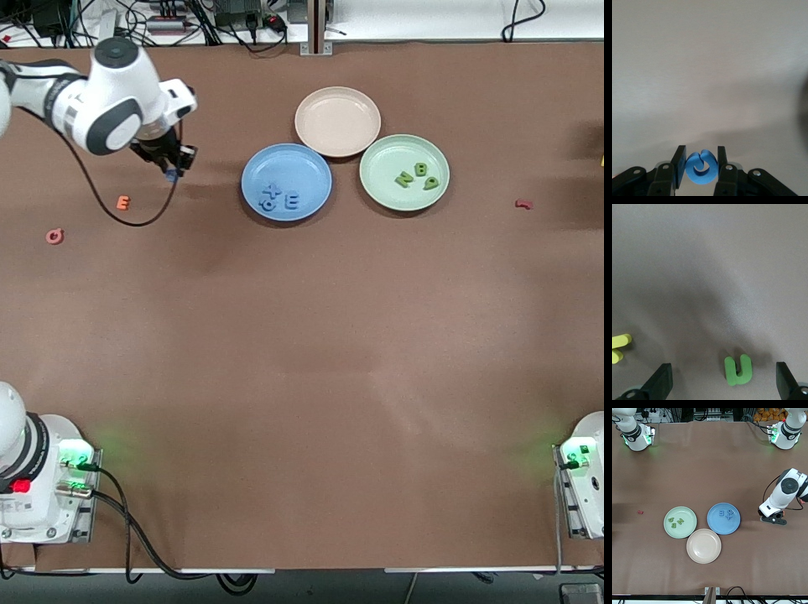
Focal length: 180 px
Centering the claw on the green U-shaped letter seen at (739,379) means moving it 1.3 cm right and 0.7 cm down.
